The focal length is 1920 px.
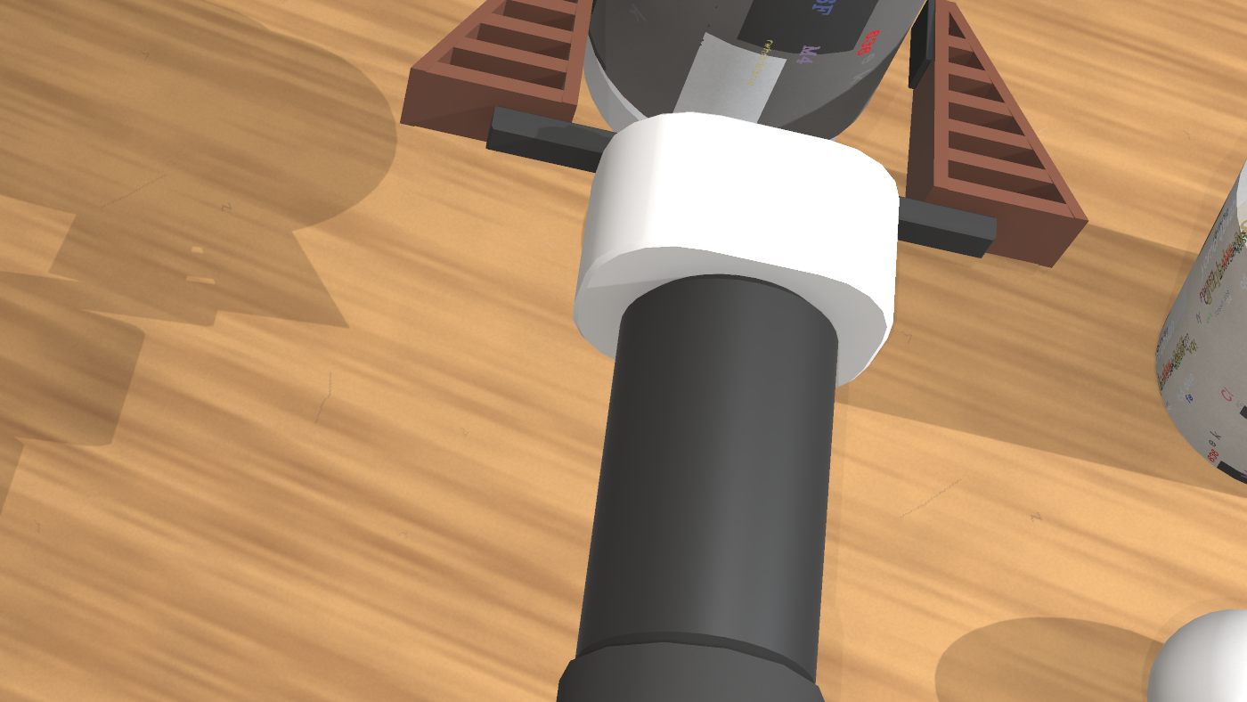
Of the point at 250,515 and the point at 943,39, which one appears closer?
the point at 943,39

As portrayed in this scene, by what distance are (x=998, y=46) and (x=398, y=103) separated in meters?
0.18

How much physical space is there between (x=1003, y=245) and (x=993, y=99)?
0.109 feet

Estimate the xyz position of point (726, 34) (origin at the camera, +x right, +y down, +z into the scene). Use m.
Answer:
(0.022, -0.068, 0.411)

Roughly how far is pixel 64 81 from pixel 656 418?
297 mm

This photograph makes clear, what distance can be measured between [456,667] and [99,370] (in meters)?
0.13

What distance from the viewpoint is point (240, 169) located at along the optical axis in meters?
0.56

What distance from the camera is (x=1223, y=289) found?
0.47 m

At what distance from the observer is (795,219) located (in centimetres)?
37.3

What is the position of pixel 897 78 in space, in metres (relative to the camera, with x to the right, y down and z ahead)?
(0.083, -0.082, 0.581)

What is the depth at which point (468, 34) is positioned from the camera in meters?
0.40

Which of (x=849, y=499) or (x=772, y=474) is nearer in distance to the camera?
(x=772, y=474)

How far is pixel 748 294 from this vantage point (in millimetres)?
367

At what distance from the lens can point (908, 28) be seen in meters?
0.43

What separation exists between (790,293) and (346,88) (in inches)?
9.73

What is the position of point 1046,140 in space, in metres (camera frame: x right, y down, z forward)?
(0.125, -0.062, 0.570)

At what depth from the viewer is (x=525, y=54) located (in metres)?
0.40

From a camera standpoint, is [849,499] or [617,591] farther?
[849,499]

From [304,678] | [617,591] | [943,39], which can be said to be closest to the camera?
[617,591]

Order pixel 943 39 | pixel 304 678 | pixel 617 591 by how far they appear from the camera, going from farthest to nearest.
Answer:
1. pixel 304 678
2. pixel 943 39
3. pixel 617 591

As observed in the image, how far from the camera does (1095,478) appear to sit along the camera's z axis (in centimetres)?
51.6

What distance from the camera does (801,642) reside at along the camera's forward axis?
34.1cm

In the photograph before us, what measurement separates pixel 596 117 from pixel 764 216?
8.25 inches
